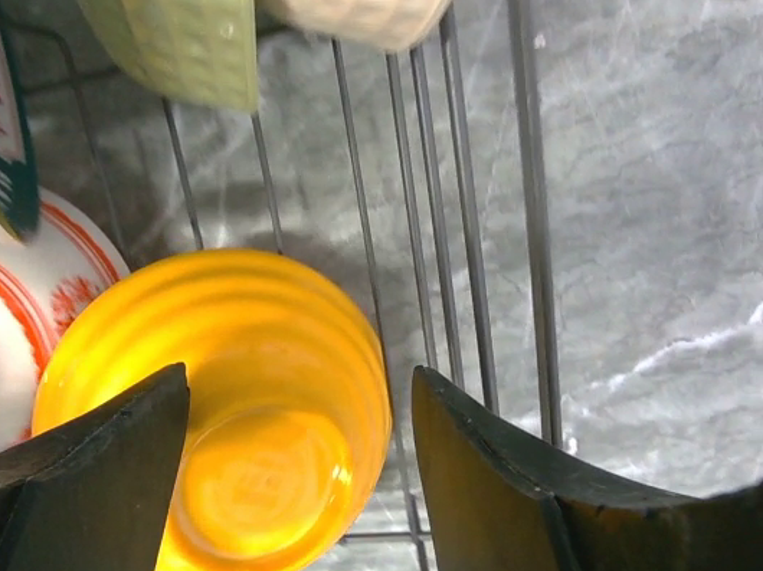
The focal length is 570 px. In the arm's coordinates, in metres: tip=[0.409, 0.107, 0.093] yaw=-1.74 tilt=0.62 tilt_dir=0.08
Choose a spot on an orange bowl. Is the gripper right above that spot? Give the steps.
Orange bowl: at (264, 445)
Spot straight below the gripper: (306, 364)
Error right in the image ≈ -0.009 m
Error up in the image ≈ -0.018 m
Image right, in the arm's axes = (cos(yaw), sin(yaw)) = (cos(-1.74), sin(-1.74)) = (-0.168, -0.986)
Image up, in the arm's axes = (-sin(yaw), cos(yaw)) = (0.986, -0.168)
Move = error right × image right + error up × image up = -0.009 × (-0.168, -0.986) + (-0.018) × (0.986, -0.168) = (-0.016, 0.012) m
Target = tip + move = (0.409, 0.107) + (-0.016, 0.012) = (0.393, 0.119) m
Distance to move = √((-0.016)² + 0.012²) = 0.02000 m
Lined up (within 0.02 m)? 0.02000 ≥ 0.02, so no
